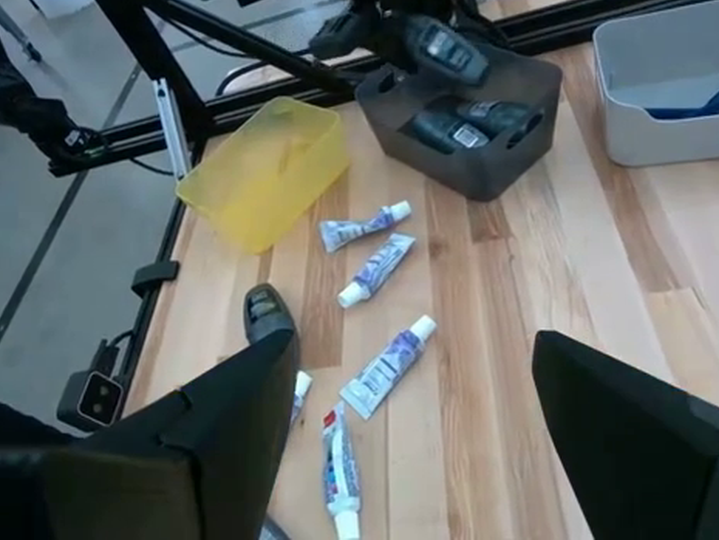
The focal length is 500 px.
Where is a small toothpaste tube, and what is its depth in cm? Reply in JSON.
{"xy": [365, 390], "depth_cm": 43.2}
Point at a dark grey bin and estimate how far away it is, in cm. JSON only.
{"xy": [480, 170], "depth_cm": 49.5}
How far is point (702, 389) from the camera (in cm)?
36.3
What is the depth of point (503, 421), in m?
0.390
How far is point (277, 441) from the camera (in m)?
0.093
